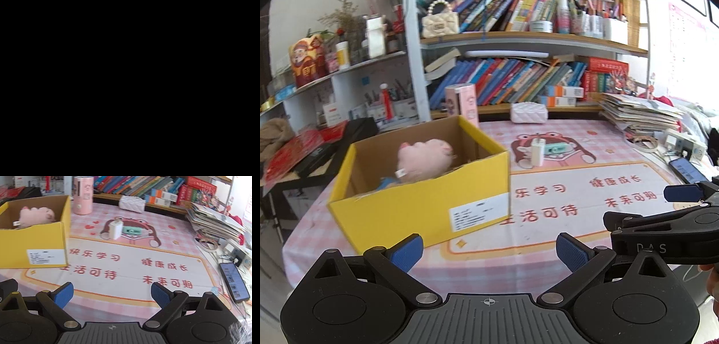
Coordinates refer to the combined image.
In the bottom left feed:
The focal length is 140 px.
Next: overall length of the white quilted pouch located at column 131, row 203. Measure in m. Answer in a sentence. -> The longest measurement of the white quilted pouch located at column 131, row 203 is around 0.126 metres.
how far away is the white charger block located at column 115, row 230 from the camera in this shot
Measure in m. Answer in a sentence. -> The picture puts the white charger block located at column 115, row 230 at a depth of 0.418 metres.
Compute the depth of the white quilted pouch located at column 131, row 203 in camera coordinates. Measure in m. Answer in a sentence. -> Looking through the camera, the white quilted pouch located at column 131, row 203 is about 0.630 metres away.
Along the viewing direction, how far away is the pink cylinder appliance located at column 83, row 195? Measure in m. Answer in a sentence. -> Judging by eye, the pink cylinder appliance located at column 83, row 195 is 0.524 metres from the camera.
